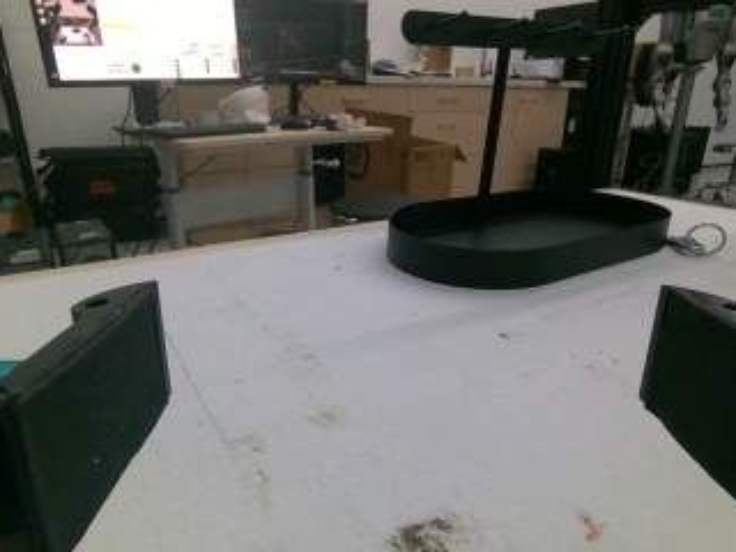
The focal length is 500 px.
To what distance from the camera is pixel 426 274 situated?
398mm

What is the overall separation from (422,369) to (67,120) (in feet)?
8.242

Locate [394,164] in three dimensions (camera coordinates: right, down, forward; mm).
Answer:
(104, -446, 2004)

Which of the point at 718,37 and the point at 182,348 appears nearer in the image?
the point at 182,348

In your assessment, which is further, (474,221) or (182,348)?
(474,221)

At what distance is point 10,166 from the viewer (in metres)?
2.341

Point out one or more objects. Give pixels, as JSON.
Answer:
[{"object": "tray", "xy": [527, 247]}]

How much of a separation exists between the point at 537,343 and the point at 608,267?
0.178m

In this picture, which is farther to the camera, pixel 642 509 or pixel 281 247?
pixel 281 247

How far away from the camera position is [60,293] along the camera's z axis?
1.205 ft

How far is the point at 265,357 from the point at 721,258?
1.440 ft

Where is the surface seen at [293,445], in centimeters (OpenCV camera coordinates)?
(-3.2, 7.1, 20.9)

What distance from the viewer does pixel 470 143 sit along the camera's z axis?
2.535 meters

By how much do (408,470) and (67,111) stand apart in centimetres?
257.6

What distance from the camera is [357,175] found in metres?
2.112

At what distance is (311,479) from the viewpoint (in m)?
0.189

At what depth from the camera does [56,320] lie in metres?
0.319

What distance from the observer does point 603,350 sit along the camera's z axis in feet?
1.007
